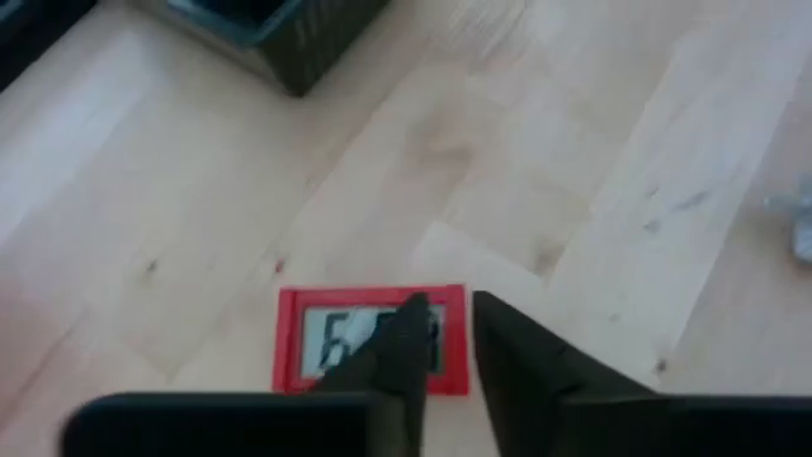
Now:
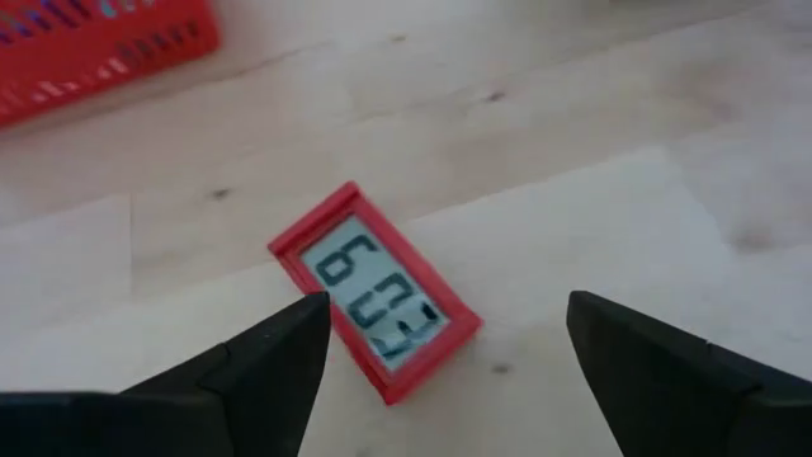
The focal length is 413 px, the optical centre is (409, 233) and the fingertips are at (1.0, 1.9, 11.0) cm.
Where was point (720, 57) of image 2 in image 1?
[428, 114]
